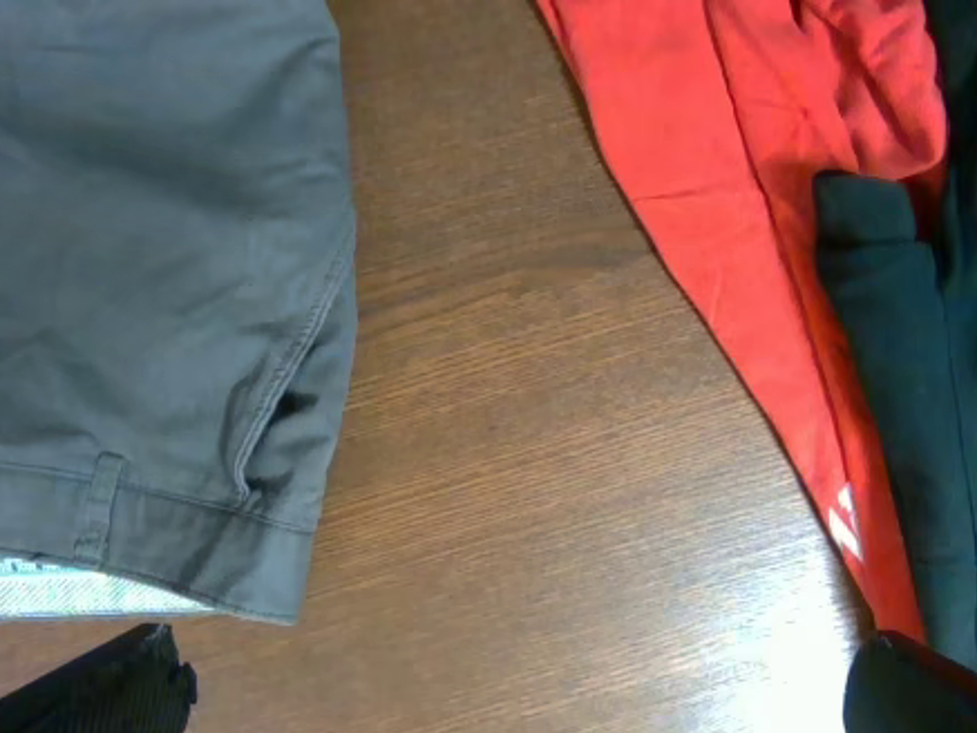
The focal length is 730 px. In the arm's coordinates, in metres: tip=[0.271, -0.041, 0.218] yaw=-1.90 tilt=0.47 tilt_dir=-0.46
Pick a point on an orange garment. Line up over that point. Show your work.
Orange garment: pixel (752, 92)
Where the gripper would land: (483, 499)
Gap right in the picture: about 0.114 m
Gap up in the picture: about 0.176 m
Picture right, in the arm's axes = (cos(yaw), sin(yaw)) = (cos(-1.90), sin(-1.90)) = (-0.323, -0.946)
Picture up, in the arm's axes = (-sin(yaw), cos(yaw)) = (0.946, -0.323)
Move = gap right * picture right + gap up * picture up = 0.114 * (-0.323, -0.946) + 0.176 * (0.946, -0.323) = (0.130, -0.165) m
Goal = tip + move = (0.271, -0.041) + (0.130, -0.165) = (0.401, -0.206) m
Length of the move = sqrt(0.130^2 + (-0.165)^2) = 0.210 m
Lined up already (within 0.02 m)? 0.210 >= 0.02, so no
